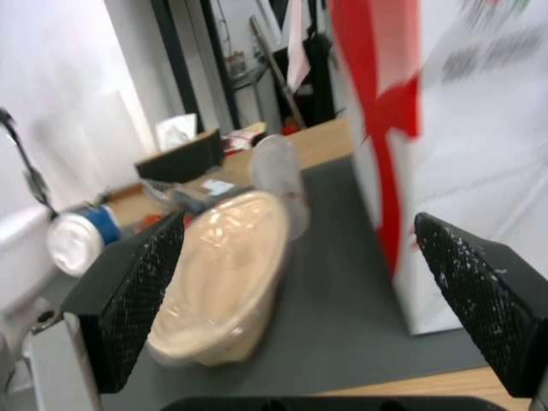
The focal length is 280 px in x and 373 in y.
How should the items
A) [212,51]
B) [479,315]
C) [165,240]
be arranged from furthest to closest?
[212,51] → [165,240] → [479,315]

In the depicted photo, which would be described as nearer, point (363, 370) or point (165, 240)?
point (165, 240)

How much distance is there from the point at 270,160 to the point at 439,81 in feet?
1.09

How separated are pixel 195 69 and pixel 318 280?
0.97 metres

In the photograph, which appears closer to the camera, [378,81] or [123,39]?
[378,81]

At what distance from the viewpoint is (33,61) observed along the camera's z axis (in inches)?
31.67

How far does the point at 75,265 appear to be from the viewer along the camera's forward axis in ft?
1.69

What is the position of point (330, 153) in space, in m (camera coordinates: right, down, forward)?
(0.122, -0.084, 0.610)

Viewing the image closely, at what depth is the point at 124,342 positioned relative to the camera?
0.258ft

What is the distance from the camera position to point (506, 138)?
0.17 meters

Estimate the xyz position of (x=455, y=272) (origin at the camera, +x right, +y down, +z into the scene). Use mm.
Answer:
(63, 18, 95)

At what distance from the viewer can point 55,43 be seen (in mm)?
783

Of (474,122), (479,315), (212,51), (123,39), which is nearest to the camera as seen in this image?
(479,315)

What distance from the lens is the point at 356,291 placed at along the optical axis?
0.29 m

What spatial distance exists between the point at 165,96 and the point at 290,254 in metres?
0.78

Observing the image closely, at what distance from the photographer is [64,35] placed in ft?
2.54

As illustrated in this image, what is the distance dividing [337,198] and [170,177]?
20.32 inches

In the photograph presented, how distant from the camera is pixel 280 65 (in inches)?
103.93

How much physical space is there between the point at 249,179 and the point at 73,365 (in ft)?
1.95

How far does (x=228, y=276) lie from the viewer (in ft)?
1.05

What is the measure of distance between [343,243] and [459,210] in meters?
0.18

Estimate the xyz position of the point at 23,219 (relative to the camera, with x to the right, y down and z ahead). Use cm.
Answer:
(-59.4, 2.8, 64.0)

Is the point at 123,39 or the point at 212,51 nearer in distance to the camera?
the point at 123,39
